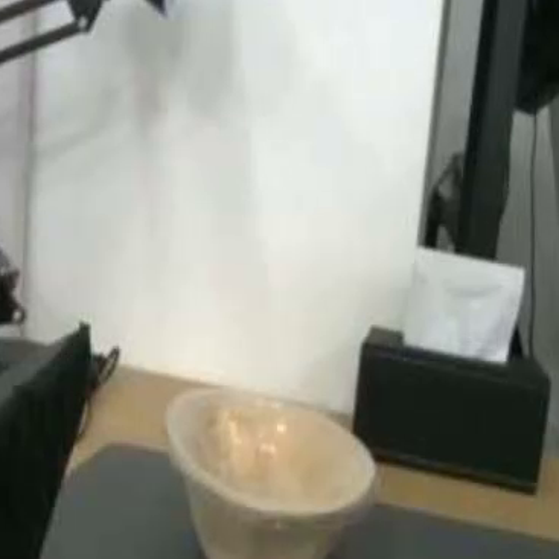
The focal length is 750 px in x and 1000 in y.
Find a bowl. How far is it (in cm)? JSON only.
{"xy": [271, 507], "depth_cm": 43.6}
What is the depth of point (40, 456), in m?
0.112
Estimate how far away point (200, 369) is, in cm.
96.6
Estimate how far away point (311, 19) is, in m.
0.898
